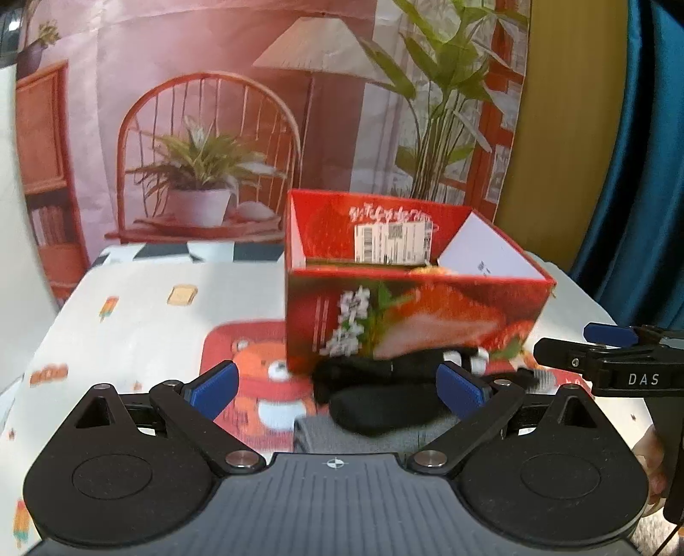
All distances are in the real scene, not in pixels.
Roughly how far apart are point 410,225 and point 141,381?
424 mm

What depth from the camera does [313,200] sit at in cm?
43.5

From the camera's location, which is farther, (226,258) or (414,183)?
(414,183)

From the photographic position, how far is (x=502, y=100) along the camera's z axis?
0.561 m

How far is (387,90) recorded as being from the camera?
0.536 meters

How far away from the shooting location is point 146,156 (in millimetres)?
510

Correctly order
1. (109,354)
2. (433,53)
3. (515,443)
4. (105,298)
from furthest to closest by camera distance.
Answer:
(433,53) > (105,298) > (109,354) > (515,443)

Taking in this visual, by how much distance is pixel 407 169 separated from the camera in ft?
2.113

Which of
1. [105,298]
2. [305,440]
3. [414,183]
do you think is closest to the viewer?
[305,440]

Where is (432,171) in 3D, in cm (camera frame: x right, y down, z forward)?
(21.1, -26.1, 65.4)

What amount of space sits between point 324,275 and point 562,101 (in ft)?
2.434

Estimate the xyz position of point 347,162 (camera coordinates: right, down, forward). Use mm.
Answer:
(17, -259, 616)

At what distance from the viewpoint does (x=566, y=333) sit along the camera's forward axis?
426 millimetres

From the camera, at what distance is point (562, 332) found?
430 mm

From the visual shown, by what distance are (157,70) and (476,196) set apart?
763mm

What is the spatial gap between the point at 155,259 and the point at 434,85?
0.636 metres

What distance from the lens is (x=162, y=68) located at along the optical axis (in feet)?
1.362

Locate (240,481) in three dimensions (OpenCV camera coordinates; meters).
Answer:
(-0.019, 0.038, 0.051)

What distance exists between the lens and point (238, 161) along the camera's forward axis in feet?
1.863

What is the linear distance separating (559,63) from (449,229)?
1.827 ft

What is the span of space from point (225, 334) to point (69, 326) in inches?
9.25

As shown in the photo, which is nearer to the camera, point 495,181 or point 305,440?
point 305,440

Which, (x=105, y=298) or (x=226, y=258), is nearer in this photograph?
(x=105, y=298)
